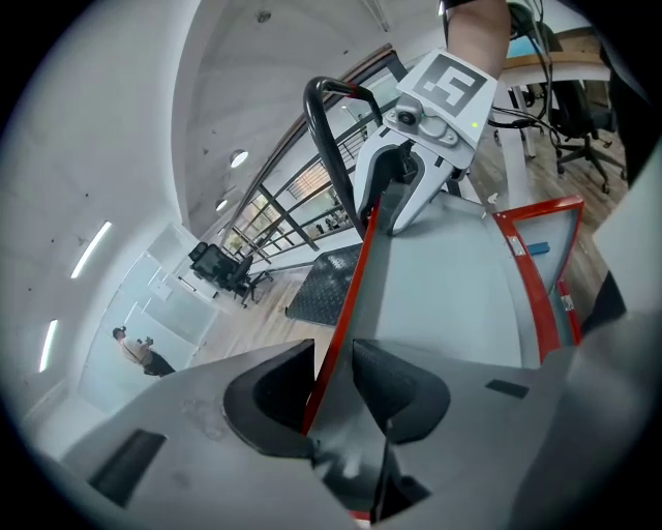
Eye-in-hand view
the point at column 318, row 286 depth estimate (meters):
1.030
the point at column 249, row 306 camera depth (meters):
2.119
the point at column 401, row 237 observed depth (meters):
0.170
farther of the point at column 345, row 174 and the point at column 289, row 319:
point at column 289, row 319
